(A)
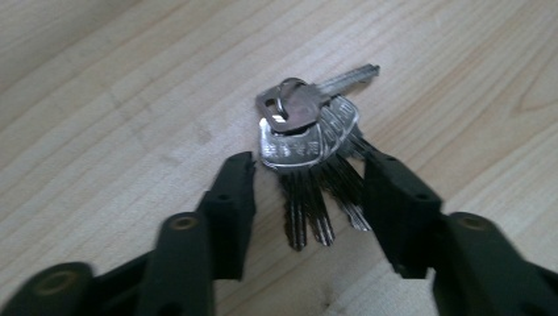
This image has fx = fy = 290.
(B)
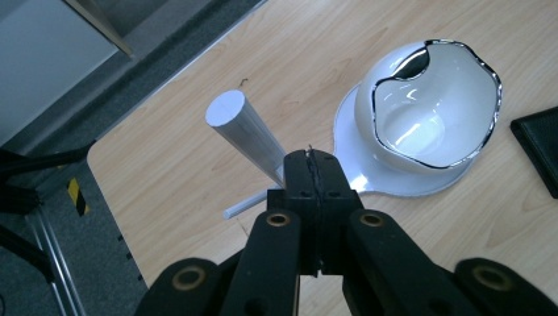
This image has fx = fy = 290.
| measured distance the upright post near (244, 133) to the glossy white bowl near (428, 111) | 29cm. |
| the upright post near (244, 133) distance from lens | 13cm. |
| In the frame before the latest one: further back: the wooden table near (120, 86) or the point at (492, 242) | The wooden table near (120, 86). |
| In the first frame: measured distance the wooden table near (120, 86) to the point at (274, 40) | 6cm. |
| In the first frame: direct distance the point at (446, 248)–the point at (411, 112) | 7cm. |
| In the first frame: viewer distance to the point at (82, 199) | 10cm. |
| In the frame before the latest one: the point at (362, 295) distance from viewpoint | 11cm. |
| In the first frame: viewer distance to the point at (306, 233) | 11cm. |
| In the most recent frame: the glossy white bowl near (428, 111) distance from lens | 34cm. |
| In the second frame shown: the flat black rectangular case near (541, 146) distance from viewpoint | 30cm. |
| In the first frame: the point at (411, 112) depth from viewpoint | 12cm. |
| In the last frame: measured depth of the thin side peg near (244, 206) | 21cm. |
